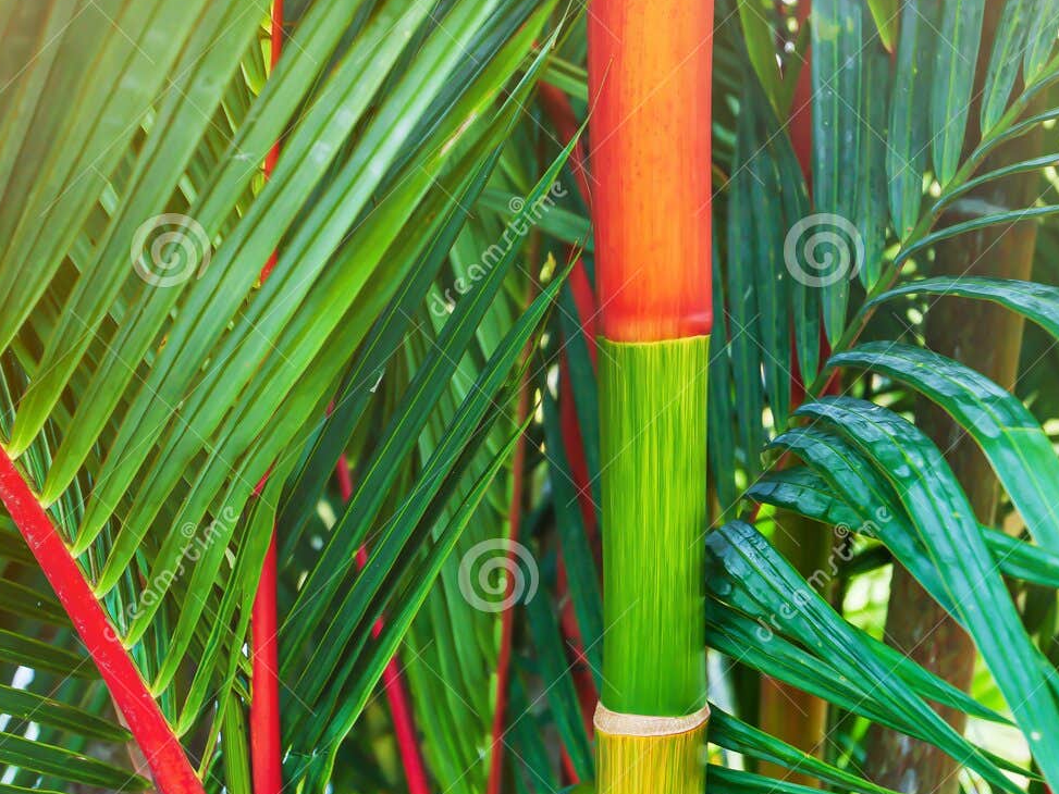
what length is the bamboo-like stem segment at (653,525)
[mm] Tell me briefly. 163 millimeters, roughly.
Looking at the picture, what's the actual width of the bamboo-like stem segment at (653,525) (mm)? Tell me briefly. Probably around 45 millimeters.
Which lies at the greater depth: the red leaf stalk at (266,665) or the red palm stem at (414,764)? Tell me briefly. the red palm stem
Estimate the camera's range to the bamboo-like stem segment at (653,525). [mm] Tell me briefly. Depth: 555 millimeters.
